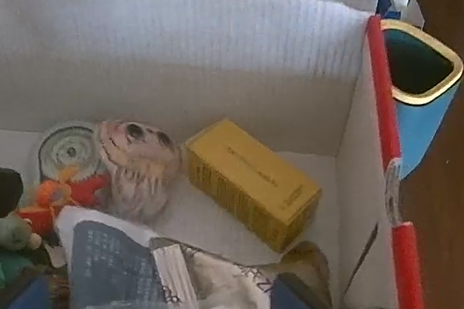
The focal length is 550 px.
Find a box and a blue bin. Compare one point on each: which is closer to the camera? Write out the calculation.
Box: at (234, 168), depth ≈ 28.5 cm
Blue bin: at (424, 67), depth ≈ 108.6 cm
Depths: 28.5 < 108.6
Closer to the camera: box
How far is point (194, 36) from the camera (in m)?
0.279
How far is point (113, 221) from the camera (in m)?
0.242
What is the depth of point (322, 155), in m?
0.324
